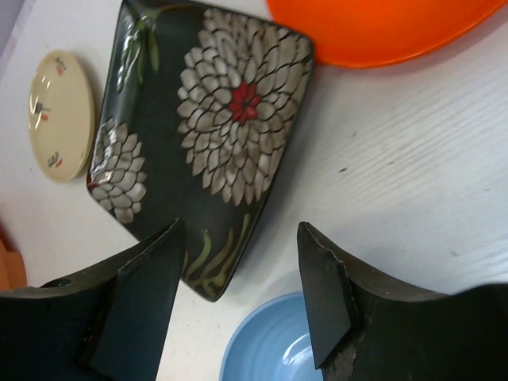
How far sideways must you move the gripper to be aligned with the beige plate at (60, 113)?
9.1 inches to the left
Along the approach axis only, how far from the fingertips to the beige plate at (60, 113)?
About 9.2 inches
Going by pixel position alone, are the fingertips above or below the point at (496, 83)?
Below
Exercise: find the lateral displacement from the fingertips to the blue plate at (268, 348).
0.7 inches to the right
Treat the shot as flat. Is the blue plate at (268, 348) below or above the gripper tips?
Below
